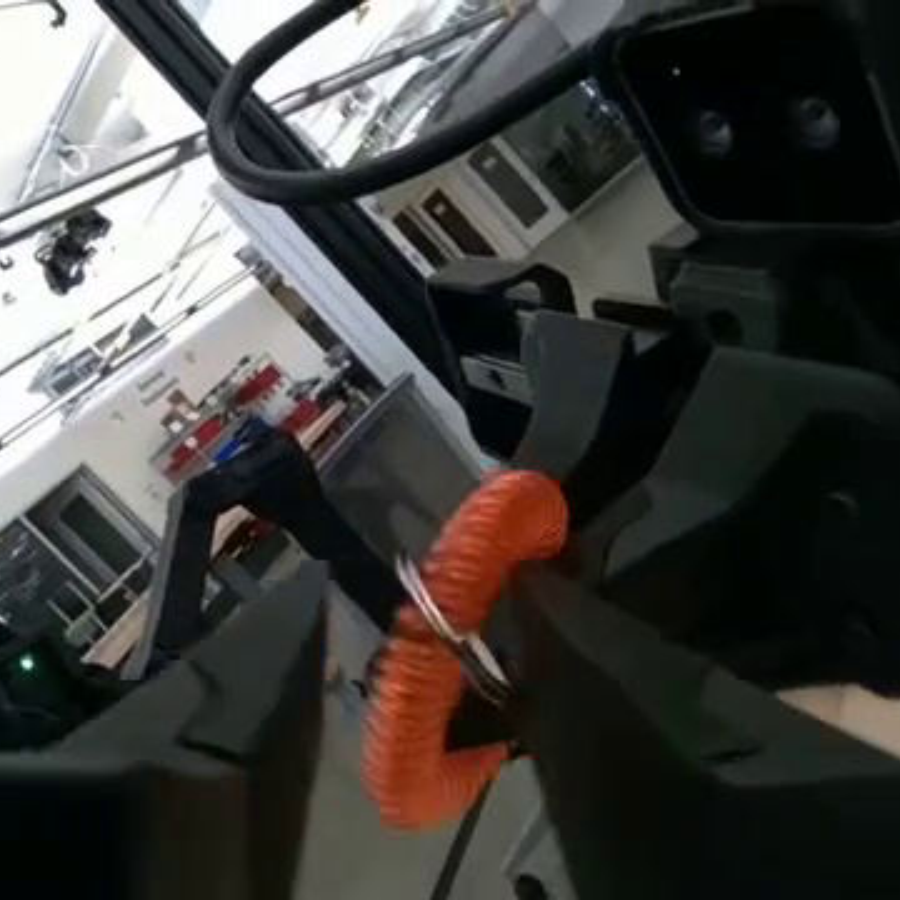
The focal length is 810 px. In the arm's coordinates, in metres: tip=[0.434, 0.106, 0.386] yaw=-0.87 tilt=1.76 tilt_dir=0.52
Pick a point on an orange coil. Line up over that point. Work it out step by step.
Orange coil: at (503, 533)
Going straight down, the gripper lands at: (439, 613)
Gap right in the image ≈ 0.014 m
Gap up in the image ≈ 0.000 m
Image right, in the arm's axes = (cos(yaw), sin(yaw)) = (cos(-0.87), sin(-0.87)) = (0.645, -0.764)
Image up, in the arm's axes = (-sin(yaw), cos(yaw)) = (0.764, 0.645)
Move = gap right × image right + gap up × image up = 0.014 × (0.645, -0.764) + 0.000 × (0.764, 0.645) = (0.009, -0.011) m
New position = tip + move = (0.434, 0.106) + (0.009, -0.011) = (0.443, 0.095) m
Length of the move = √(0.009² + (-0.011)²) = 0.014 m
Lined up before the move (within 0.02 m)? 0.014 < 0.02, so yes
